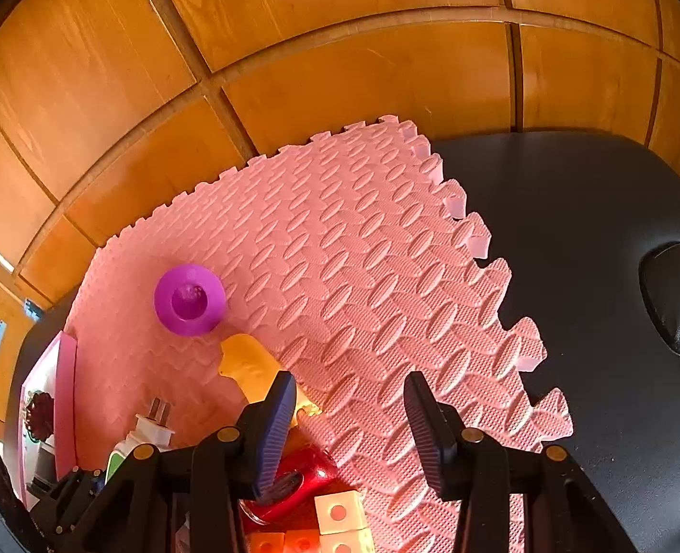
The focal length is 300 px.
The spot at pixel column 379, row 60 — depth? It's about 284mm away.
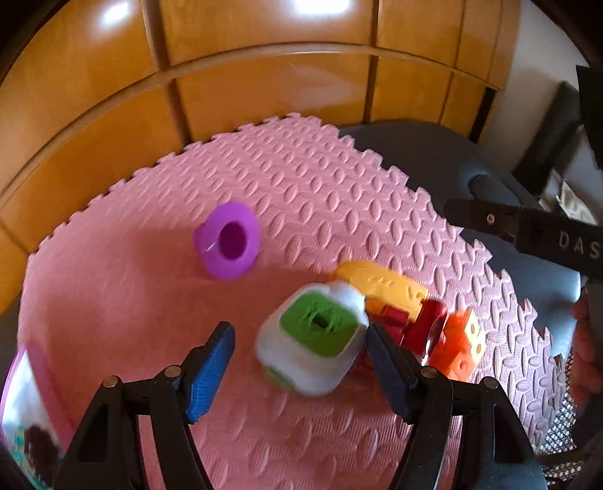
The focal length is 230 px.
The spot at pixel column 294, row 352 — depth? It's about 106mm away.
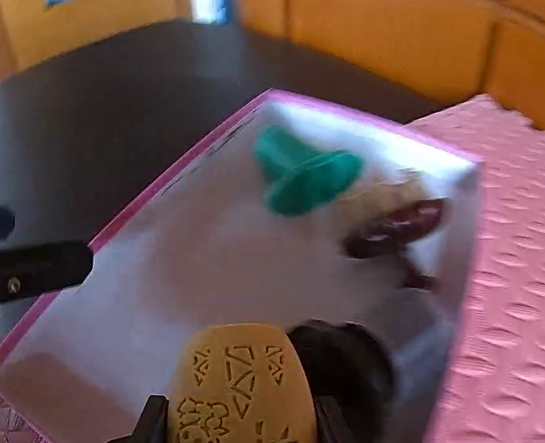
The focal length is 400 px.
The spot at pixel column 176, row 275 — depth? It's about 223mm away.
